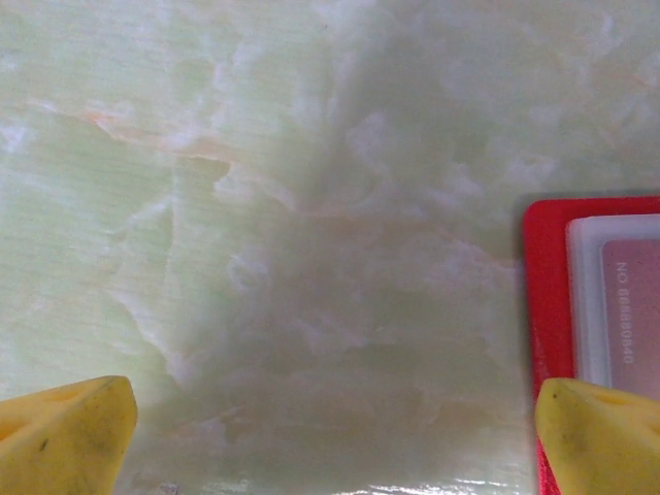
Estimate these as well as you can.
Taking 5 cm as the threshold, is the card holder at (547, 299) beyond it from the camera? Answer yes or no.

yes

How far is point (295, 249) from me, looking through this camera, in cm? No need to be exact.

12 cm.

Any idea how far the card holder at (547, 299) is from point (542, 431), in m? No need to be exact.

Roughly 0.04 m in a straight line.

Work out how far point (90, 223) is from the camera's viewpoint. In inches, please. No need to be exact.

I'd estimate 5 in.

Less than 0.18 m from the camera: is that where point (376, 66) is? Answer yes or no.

yes

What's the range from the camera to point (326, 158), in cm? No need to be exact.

I'd say 12 cm.

